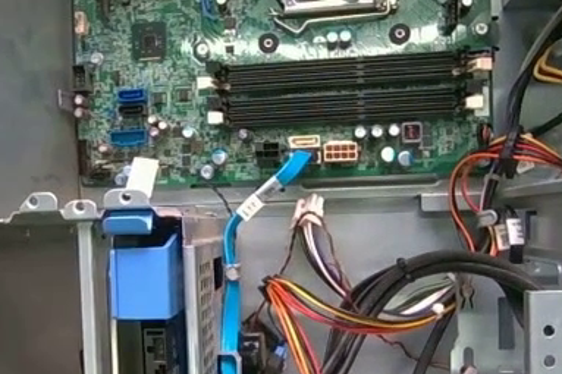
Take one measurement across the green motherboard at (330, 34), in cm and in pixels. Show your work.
Actual size ≈ 24.7 cm
Opposite edges: (75, 34), (492, 34)
Apparent size = 492 - 75 = 417 px
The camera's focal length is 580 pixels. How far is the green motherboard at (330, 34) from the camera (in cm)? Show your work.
Distance = focal length × actual size / apparent size = 580 × 24.7 / 417 = 34.4 cm
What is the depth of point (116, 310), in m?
0.216
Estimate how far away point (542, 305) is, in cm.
18.9
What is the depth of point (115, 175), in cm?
36.2
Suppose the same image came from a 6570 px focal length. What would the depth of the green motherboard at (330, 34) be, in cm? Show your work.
Distance = focal length × actual size / apparent size = 6570 × 24.7 / 417 = 389.2 cm
